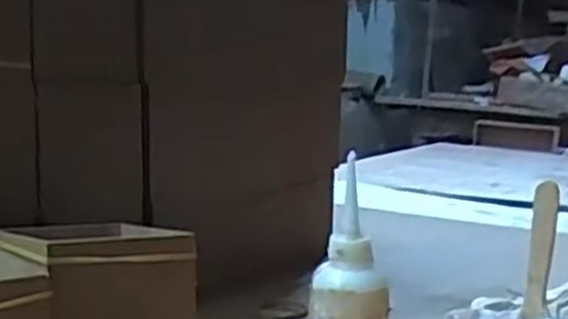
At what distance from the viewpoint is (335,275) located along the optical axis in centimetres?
56.8

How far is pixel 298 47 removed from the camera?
1038 mm

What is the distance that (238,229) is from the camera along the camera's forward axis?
2.991ft

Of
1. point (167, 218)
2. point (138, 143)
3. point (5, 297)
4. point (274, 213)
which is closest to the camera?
point (5, 297)

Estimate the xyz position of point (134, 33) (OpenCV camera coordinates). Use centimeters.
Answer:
(-16.6, -13.8, 92.8)

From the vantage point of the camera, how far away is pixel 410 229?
45.34 inches

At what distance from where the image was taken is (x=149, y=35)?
943mm

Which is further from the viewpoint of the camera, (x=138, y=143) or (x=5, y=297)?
(x=138, y=143)

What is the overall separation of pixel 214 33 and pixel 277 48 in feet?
0.251

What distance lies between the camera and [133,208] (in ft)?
2.494

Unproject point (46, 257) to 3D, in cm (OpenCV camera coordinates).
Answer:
(-14.8, 6.2, 51.3)

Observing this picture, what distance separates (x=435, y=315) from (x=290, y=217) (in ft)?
0.821

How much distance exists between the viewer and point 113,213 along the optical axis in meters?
0.749

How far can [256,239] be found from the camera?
93.4 centimetres

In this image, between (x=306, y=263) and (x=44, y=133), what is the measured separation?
16.86 inches

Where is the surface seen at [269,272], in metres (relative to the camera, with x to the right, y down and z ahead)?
(-0.018, 0.133, 0.966)

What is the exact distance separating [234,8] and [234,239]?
10.12 inches

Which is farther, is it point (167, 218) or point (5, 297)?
point (167, 218)

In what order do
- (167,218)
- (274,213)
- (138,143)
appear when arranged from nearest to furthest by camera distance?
(138,143), (167,218), (274,213)

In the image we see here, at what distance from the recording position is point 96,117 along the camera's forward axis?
683 millimetres

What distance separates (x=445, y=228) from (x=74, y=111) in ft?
2.119

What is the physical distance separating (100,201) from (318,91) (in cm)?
47.6
